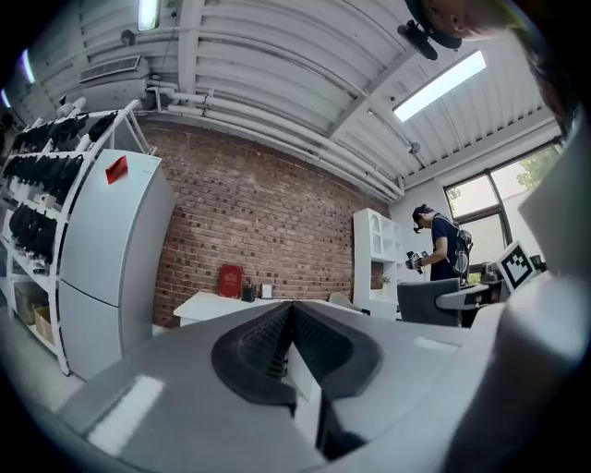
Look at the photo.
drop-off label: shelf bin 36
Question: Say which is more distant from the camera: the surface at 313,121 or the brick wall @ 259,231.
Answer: The more distant is the surface at 313,121.

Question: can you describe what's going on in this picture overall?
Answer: it's a wide fisheye view of a bright room with a brick wall, a white ceiling with exposed pipes, and a big window on the right. there's a tall fridge-like cabinet and a rack of dark items on the left, and a person with a backpack standing near the window. black gripper jaws stick up in the foreground, and part of another person's face shows at the top right.

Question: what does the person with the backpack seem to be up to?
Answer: handling a device in their hands

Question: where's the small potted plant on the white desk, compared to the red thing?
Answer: it's right next to the red book-like item, just to its right.

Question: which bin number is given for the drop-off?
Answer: bin 36

